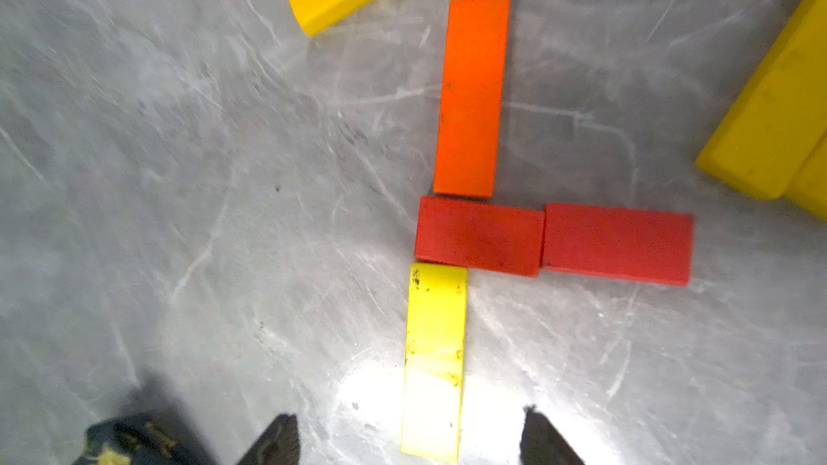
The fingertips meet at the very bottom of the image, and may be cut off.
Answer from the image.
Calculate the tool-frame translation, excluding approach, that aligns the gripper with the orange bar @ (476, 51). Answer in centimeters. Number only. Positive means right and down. [3.7, -7.8]
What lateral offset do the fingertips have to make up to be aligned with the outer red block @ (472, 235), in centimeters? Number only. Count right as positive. 3.6
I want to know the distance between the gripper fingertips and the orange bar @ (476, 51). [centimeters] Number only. 15.8
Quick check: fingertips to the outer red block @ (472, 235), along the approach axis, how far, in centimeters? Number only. 9.5
